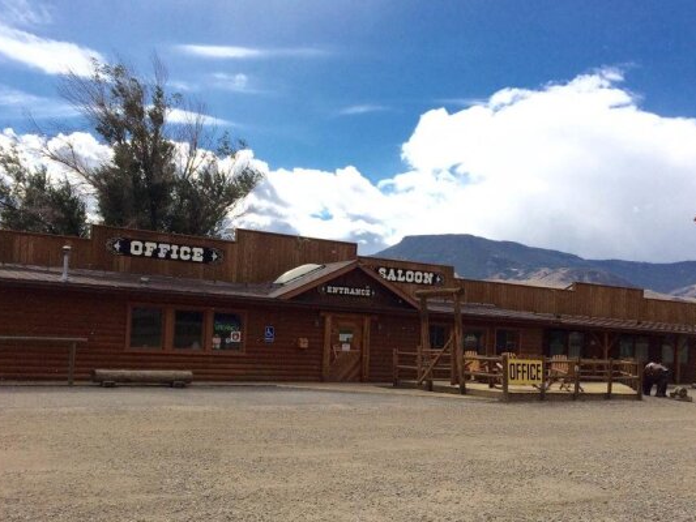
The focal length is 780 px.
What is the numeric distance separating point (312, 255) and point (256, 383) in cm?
477

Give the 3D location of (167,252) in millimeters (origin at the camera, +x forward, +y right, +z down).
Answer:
(20885, -4864, -228)

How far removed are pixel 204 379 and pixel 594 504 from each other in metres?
14.3

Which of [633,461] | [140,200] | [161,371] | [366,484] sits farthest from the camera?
[140,200]

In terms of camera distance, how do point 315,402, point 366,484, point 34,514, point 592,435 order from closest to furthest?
point 34,514 < point 366,484 < point 592,435 < point 315,402

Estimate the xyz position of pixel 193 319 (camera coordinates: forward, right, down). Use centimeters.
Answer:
(2007, -399, 151)

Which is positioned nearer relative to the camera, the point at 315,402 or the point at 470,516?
the point at 470,516

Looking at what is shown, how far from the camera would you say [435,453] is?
9.52m

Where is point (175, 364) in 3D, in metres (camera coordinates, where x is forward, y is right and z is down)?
(19.66, -4.38, 2.64)

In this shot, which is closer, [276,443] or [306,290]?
[276,443]

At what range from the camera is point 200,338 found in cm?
2016

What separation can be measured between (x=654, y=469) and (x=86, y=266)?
15.0m

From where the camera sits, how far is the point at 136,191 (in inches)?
1433

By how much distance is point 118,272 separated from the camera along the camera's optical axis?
66.4 ft

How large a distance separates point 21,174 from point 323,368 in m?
20.8

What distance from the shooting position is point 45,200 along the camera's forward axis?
34696 millimetres

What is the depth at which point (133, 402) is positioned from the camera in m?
13.5

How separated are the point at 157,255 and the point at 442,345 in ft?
31.2

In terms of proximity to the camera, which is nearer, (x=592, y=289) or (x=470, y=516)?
(x=470, y=516)

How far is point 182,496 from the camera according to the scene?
6618mm

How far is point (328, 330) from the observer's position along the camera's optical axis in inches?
869

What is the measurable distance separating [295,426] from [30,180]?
2831 centimetres

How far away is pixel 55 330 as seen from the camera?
1816 centimetres
